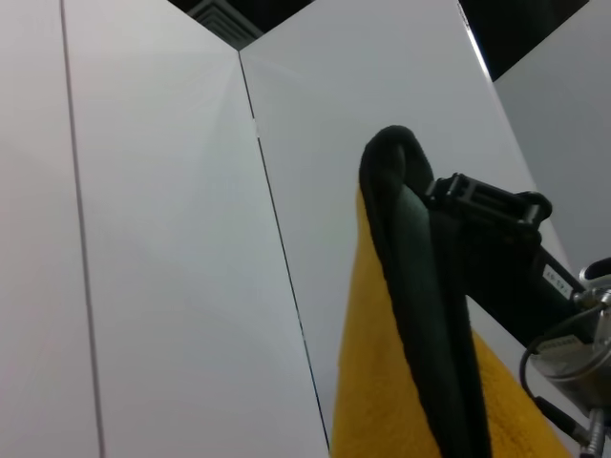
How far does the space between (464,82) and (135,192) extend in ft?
1.524

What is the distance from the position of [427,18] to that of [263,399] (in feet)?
1.917

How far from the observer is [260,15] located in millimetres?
2609

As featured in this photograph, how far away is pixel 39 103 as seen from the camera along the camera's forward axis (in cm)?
62.1

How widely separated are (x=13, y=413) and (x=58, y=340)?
3.00 inches

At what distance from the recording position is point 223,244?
0.779 metres

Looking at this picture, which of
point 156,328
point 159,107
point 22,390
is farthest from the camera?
point 159,107

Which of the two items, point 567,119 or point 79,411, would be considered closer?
point 79,411

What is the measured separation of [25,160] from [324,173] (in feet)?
1.435

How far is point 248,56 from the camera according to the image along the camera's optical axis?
1.022 meters

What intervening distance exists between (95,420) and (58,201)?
218 mm

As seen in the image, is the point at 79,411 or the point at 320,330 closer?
the point at 79,411

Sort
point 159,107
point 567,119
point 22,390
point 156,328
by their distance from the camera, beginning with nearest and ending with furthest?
point 22,390 → point 156,328 → point 159,107 → point 567,119

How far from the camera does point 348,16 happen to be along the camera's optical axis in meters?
0.932

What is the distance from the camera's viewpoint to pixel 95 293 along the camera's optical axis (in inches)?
23.06

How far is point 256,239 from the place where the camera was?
844 mm

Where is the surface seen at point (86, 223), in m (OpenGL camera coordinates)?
(-0.222, 0.008, -0.611)

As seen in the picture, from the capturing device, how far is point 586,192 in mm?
1210

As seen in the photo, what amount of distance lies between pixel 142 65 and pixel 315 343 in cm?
45.3

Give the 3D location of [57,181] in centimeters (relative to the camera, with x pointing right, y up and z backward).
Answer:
(-24.7, 5.1, -60.1)

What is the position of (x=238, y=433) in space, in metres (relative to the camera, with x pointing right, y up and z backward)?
(-0.069, -0.231, -0.668)

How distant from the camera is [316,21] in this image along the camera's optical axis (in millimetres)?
966

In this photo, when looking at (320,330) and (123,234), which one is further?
(320,330)
